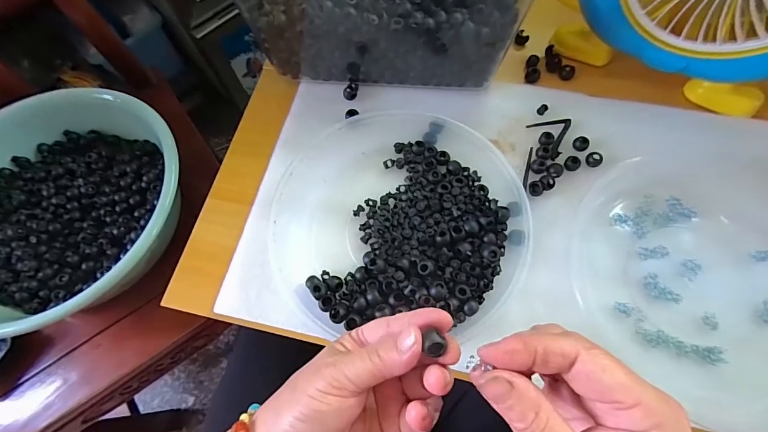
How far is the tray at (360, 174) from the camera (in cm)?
35.6
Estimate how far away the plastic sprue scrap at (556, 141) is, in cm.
38.7
